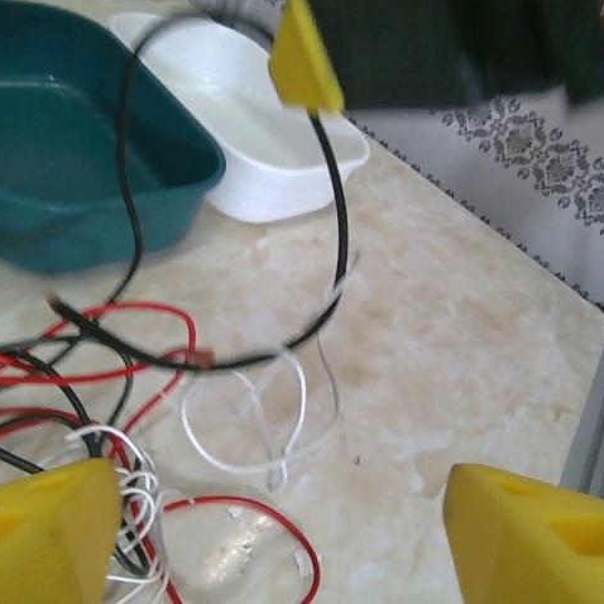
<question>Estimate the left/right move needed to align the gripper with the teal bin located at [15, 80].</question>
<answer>left 0.224 m</answer>
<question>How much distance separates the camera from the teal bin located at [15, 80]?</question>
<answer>~0.413 m</answer>
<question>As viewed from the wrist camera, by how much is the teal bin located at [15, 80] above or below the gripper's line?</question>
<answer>up 0.060 m</answer>
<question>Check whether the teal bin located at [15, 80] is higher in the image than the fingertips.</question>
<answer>yes</answer>
